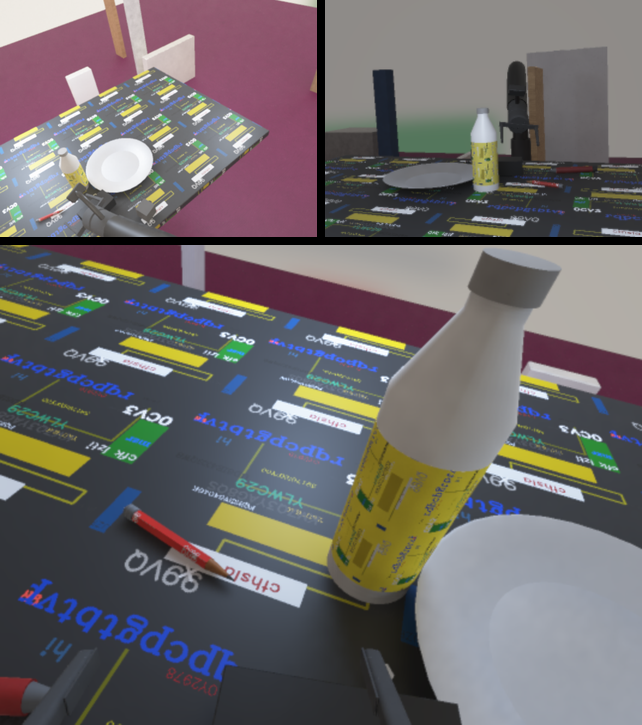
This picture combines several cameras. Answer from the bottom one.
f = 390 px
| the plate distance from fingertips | 23.0 cm |
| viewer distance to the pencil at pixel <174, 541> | 27.8 cm |
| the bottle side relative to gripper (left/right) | right |
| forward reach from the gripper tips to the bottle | 6.4 cm |
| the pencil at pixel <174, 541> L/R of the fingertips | left |
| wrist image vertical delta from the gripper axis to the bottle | 7.2 cm up |
